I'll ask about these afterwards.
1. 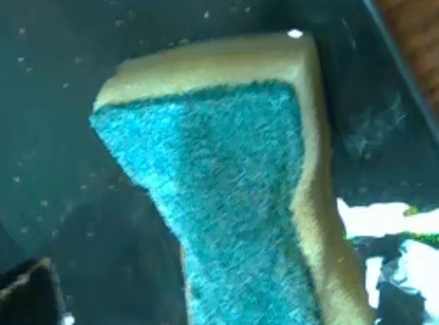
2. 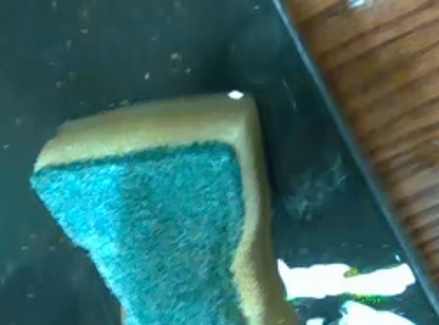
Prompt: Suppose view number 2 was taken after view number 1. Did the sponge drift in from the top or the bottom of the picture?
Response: the top

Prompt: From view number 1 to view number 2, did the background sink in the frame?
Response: yes

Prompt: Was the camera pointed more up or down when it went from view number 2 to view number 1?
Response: down

